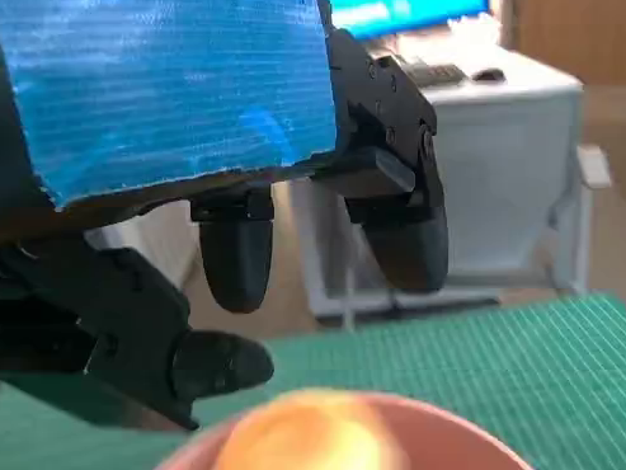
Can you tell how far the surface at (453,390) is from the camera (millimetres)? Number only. 384
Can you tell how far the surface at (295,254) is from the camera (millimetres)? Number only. 2159
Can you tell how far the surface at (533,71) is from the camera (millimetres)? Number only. 1090
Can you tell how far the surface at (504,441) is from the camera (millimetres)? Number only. 333
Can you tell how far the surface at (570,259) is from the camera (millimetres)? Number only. 999
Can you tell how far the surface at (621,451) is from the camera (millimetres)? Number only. 313
